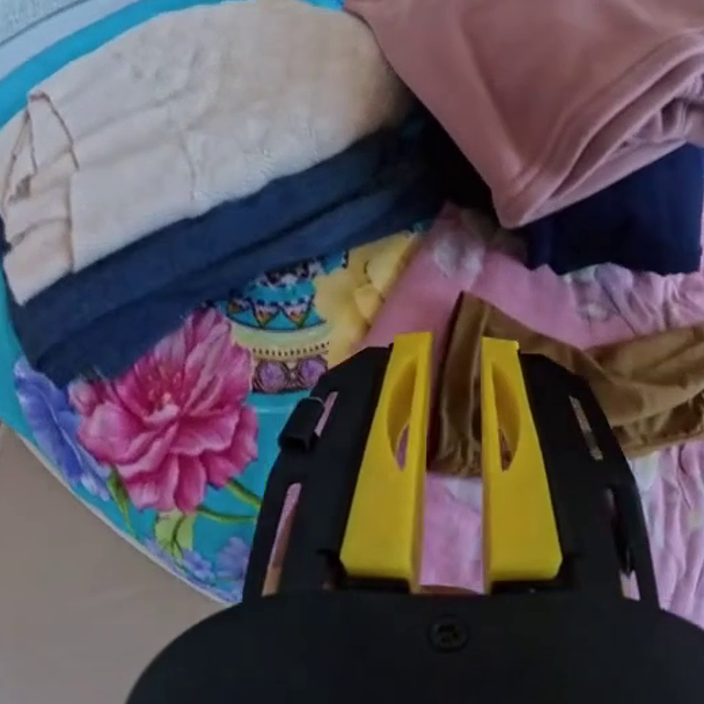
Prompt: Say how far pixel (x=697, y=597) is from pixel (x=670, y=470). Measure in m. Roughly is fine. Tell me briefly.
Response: Straight-line distance, pixel (x=697, y=597) to pixel (x=670, y=470): 0.14 meters.

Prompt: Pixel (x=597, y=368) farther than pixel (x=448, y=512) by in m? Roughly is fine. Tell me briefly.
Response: Depth-wise, pixel (x=597, y=368) exceeds pixel (x=448, y=512) by 0.04 meters.

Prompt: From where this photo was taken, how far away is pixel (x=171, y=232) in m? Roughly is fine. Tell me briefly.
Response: Pixel (x=171, y=232) is at a depth of 0.24 meters.

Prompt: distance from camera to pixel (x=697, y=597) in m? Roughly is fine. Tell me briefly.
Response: From where the picture was taken, pixel (x=697, y=597) is about 0.21 meters away.

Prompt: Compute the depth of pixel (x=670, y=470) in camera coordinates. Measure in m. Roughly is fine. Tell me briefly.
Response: Seen from the camera, pixel (x=670, y=470) lies at a depth of 0.26 meters.

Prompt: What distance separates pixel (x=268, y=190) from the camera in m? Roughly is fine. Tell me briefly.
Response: The estimated depth of pixel (x=268, y=190) from the camera is 0.27 meters.

